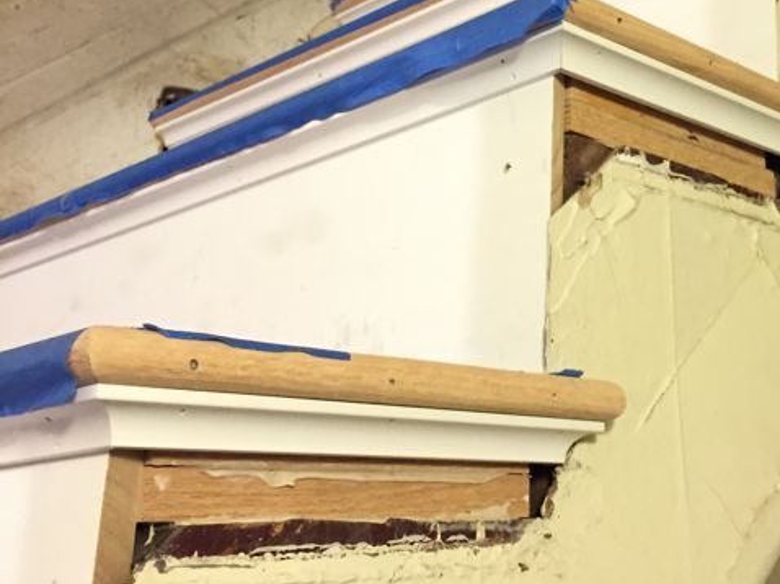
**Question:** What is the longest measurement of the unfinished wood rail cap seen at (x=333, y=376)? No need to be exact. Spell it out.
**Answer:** Twenty-eight centimetres

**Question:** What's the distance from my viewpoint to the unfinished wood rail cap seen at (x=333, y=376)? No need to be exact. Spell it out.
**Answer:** Eighty centimetres

